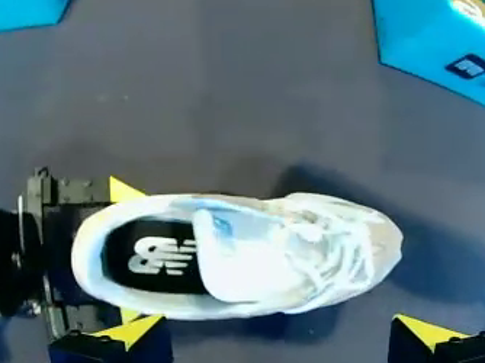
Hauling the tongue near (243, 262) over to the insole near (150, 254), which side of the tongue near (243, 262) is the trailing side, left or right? Right
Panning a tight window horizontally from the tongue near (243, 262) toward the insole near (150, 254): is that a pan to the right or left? Left
